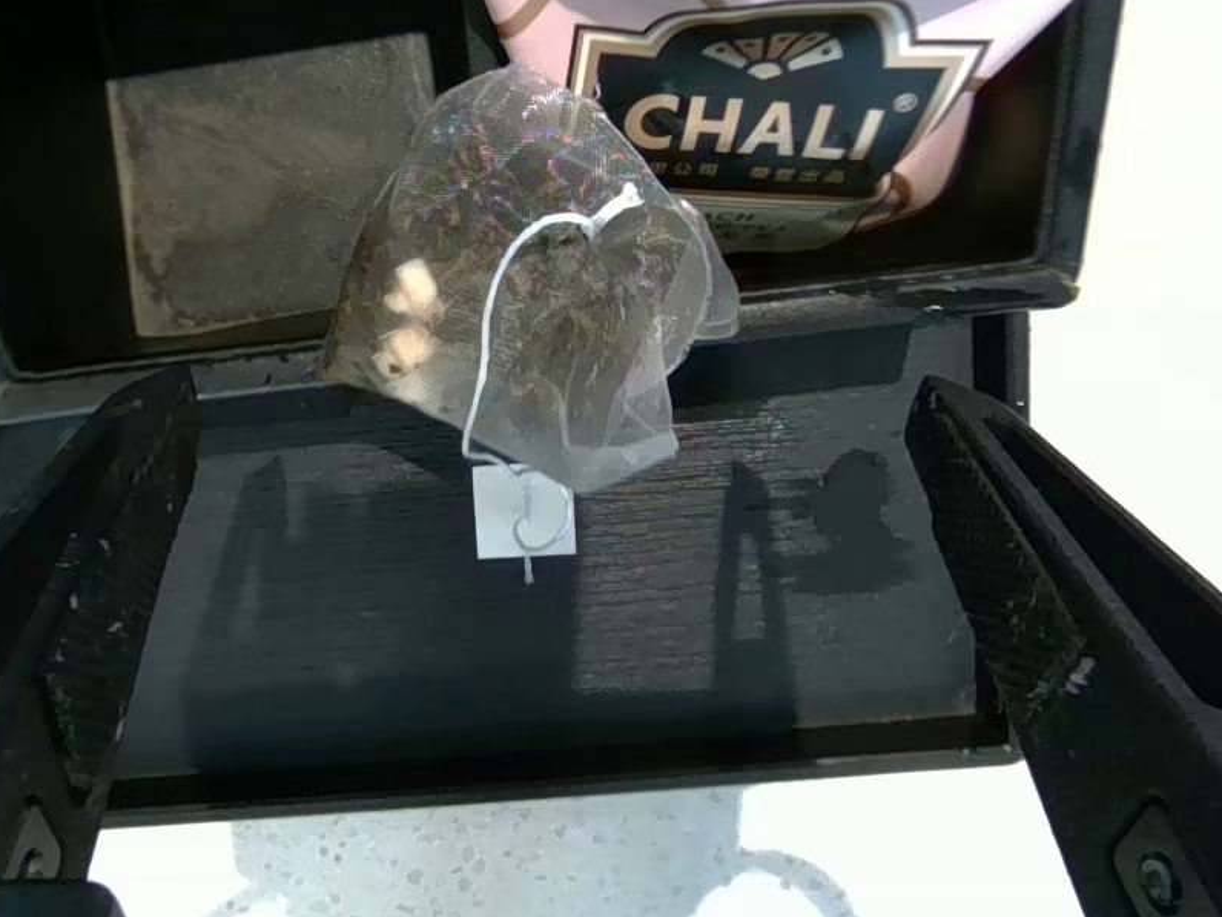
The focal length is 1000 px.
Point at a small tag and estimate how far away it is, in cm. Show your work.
Location: (496, 486)
Edge pixels: (475, 512), (571, 507)
Apparent span = sqrt((571 - 475)**2 + (512 - 507)**2) = 96 px
True span ~ 2.0 cm
Depth = focal length * true span / apparent span = 1000 * 2.0 / 96 = 20.8 cm
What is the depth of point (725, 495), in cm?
20.5
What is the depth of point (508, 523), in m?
0.208
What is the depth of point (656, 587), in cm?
21.0
